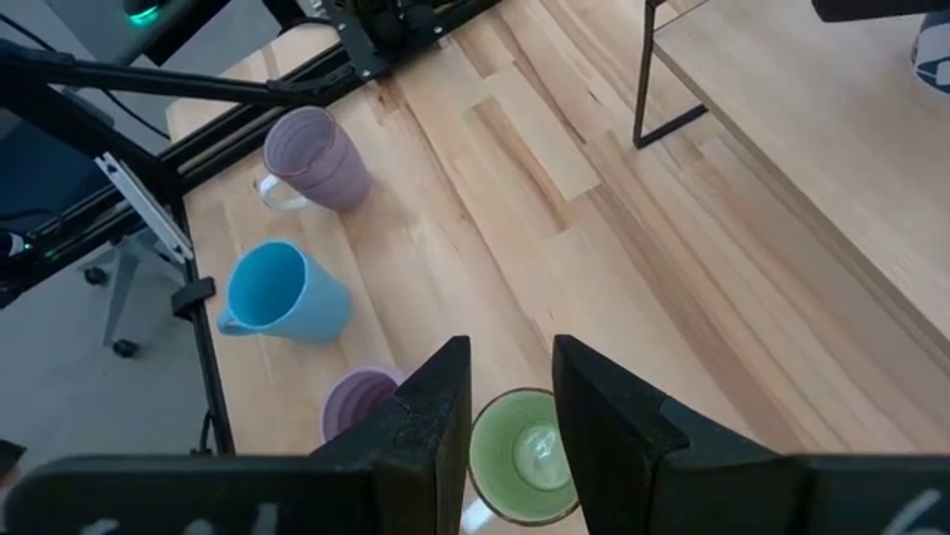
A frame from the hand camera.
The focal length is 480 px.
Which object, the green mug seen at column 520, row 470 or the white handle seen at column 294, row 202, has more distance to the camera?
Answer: Farther: the white handle
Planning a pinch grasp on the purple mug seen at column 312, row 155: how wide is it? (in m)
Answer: Just about 0.099 metres.
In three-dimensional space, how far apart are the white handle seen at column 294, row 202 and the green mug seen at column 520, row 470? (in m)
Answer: Close to 0.382 metres.
